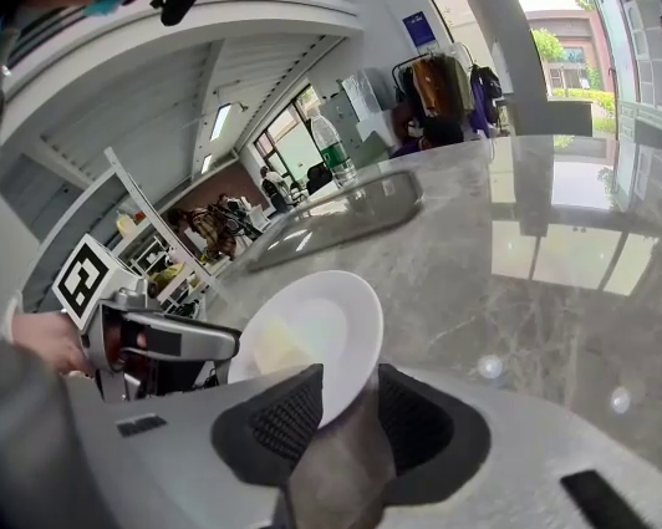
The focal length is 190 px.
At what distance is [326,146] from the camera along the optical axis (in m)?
0.454

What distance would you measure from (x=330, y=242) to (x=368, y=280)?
0.392 feet

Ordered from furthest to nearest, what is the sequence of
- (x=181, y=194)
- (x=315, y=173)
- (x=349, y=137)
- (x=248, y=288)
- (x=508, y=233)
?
(x=181, y=194), (x=349, y=137), (x=315, y=173), (x=248, y=288), (x=508, y=233)

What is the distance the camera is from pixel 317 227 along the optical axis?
0.362 m

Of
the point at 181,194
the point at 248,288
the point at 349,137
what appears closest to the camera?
the point at 248,288

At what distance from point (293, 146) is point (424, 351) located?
5.313 m

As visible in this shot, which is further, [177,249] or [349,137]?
[349,137]

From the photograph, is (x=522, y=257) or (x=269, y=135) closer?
(x=522, y=257)

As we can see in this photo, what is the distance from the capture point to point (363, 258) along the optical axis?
0.677 feet

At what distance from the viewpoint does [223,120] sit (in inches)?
100.95

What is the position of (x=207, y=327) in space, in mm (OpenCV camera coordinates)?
(-115, 57, 152)

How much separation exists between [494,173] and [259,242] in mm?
550

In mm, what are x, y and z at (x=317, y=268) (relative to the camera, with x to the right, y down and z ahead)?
(-17, 5, 243)

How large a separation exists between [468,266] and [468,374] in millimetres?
85

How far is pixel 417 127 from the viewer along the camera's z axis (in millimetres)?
2015

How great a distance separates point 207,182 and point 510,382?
6169mm

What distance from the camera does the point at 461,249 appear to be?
0.144 meters

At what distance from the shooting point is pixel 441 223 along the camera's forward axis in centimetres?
18.5

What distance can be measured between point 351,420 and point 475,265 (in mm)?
143

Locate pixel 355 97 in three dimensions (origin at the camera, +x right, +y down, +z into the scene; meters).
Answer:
(0.304, -2.493, 2.253)

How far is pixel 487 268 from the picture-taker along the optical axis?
0.116m

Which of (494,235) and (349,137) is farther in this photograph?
(349,137)

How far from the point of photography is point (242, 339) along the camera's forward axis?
16.4 cm
